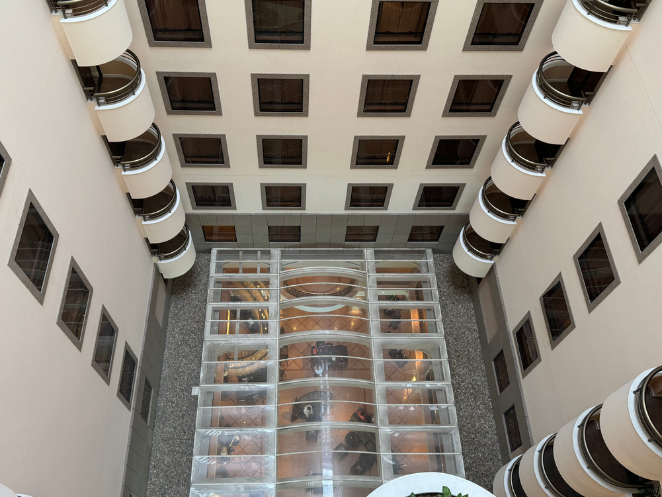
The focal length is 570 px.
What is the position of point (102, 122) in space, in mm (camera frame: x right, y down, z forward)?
(-4903, -2715, 12063)

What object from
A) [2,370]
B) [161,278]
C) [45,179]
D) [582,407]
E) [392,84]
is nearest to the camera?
[2,370]

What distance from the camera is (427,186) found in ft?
55.8

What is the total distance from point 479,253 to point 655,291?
700cm

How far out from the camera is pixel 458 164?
53.8ft

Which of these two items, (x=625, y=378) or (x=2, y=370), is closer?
(x=2, y=370)

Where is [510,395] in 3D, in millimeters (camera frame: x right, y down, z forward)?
(4867, 3972, 15551)

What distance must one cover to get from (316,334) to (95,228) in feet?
23.0

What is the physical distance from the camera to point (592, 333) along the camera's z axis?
12012 mm

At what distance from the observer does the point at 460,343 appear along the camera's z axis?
58.4 feet

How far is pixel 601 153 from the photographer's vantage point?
11.9 meters

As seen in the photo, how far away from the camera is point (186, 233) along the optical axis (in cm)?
1685

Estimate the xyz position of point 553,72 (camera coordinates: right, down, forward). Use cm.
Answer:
(519, -411, 1332)

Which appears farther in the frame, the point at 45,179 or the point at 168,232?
the point at 168,232

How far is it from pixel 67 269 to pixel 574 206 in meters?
10.8

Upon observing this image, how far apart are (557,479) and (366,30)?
1031 cm

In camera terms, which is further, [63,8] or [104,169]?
[104,169]

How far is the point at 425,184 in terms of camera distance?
16.9 m

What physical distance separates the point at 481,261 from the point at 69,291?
443 inches

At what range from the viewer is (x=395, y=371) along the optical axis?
1616 cm

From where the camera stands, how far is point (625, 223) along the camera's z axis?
36.0ft

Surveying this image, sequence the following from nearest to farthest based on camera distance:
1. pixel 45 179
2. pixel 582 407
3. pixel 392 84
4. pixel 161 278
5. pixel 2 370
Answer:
pixel 2 370
pixel 45 179
pixel 582 407
pixel 392 84
pixel 161 278

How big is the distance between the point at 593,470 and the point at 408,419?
6425 mm
